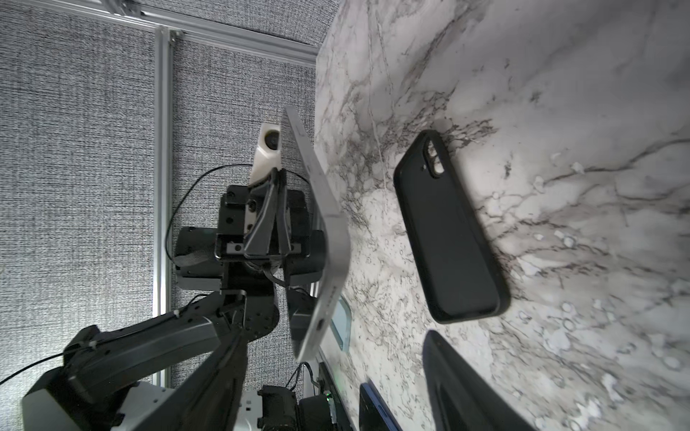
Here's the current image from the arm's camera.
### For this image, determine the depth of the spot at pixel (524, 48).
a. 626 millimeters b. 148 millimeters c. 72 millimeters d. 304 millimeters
b

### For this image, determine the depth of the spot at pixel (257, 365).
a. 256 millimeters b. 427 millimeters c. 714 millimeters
c

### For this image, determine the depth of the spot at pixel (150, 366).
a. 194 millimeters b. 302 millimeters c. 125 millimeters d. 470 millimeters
b

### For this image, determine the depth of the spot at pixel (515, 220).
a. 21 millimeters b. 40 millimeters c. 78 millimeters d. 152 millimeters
d

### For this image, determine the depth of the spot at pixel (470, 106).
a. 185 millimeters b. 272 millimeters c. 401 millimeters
a

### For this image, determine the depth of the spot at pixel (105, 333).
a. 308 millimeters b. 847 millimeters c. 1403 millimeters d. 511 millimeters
a

